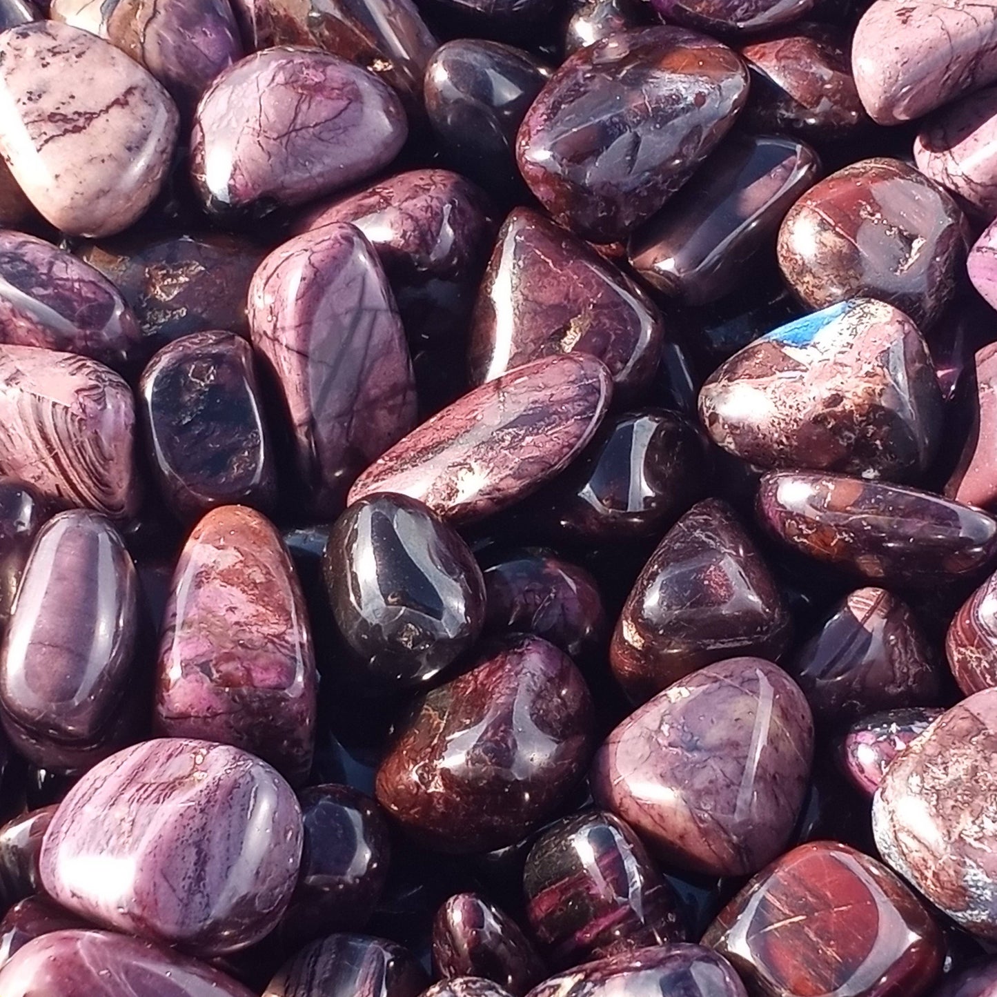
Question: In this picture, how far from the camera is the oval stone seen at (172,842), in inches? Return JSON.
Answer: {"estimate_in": 6.0}

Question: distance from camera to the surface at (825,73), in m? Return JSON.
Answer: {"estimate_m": 0.200}

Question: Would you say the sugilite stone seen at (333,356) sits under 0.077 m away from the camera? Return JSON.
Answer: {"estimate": false}

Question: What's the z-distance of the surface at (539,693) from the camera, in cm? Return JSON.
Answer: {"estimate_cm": 17.0}

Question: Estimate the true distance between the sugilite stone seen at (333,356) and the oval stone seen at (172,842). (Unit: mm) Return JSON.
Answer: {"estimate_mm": 58}

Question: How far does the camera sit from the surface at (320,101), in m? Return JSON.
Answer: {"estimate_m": 0.199}

